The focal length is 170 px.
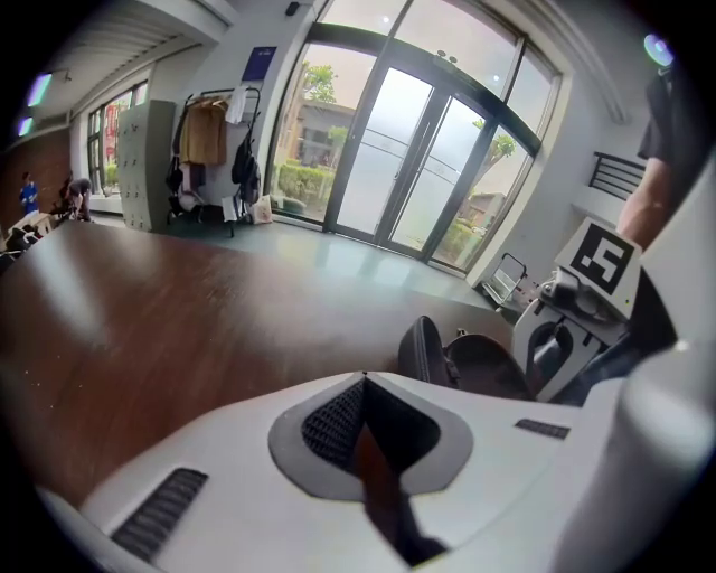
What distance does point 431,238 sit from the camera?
111.72 inches

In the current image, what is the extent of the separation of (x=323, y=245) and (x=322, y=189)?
3.168ft

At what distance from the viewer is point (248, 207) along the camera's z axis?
6.658 ft

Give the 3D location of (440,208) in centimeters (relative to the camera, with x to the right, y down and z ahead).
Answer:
(134.0, -144.0, 253.2)

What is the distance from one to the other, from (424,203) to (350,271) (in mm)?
1743

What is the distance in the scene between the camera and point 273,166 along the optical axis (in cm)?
209.3

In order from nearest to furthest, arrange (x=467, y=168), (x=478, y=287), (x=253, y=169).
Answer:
(x=253, y=169)
(x=467, y=168)
(x=478, y=287)

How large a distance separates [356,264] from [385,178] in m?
1.457

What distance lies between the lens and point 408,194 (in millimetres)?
2408

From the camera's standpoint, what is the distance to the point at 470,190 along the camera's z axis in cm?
229.7

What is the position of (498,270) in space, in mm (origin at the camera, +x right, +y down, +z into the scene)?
(2565, -430, 2626)

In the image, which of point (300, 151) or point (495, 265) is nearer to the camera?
point (300, 151)

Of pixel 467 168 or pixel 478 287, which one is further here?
pixel 478 287

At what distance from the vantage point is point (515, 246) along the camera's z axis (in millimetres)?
2448

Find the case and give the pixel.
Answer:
[453,359]

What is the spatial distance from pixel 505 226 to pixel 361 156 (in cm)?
277.5

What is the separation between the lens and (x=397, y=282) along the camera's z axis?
224.4 centimetres

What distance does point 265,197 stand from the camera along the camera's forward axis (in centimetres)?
215.2
